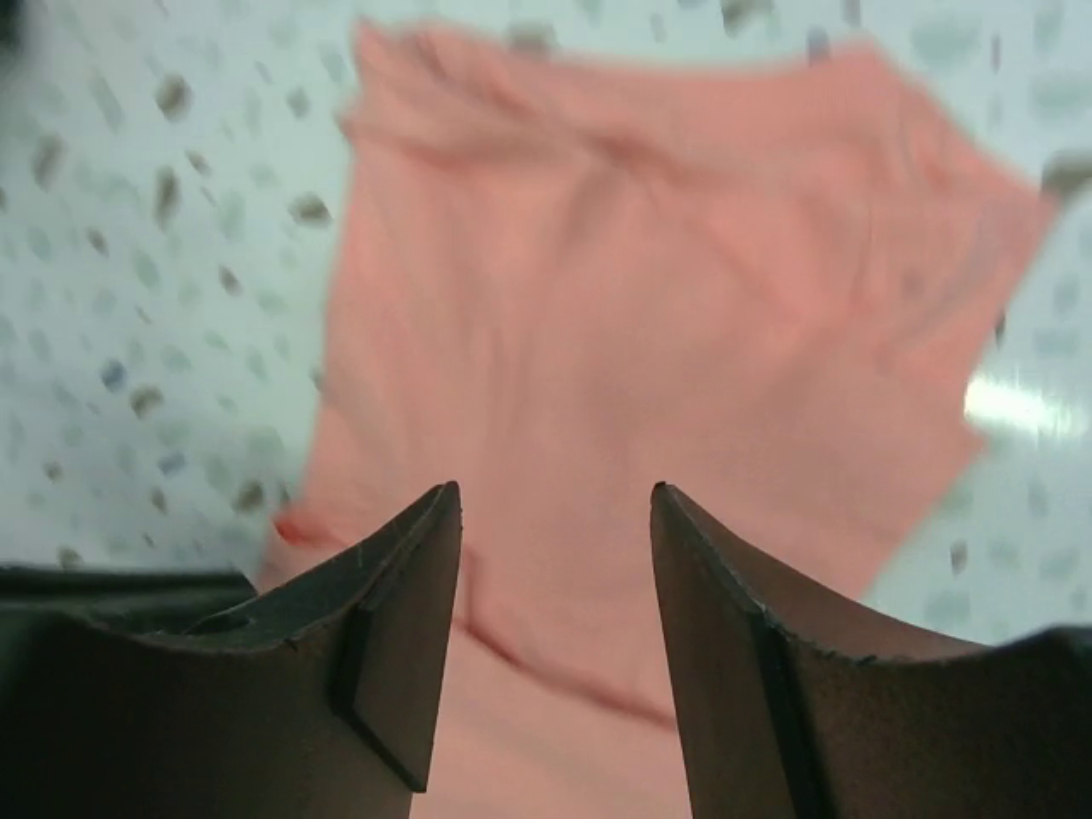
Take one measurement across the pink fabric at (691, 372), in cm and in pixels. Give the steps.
True size ≈ 25.4 cm
Opposite edges: (330, 309), (962, 420)
Size in pixels = √((962 − 330)² + (420 − 309)²) = 642 px
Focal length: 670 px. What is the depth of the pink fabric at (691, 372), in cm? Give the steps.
Distance = focal length × true size ÷ size in pixels = 670 × 25.4 ÷ 642 = 26.5 cm
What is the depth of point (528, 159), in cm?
26.7
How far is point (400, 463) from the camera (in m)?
0.29
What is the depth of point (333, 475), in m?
0.30
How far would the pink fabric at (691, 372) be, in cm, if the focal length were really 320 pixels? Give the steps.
Distance = focal length × true size ÷ size in pixels = 320 × 25.4 ÷ 642 = 12.7 cm
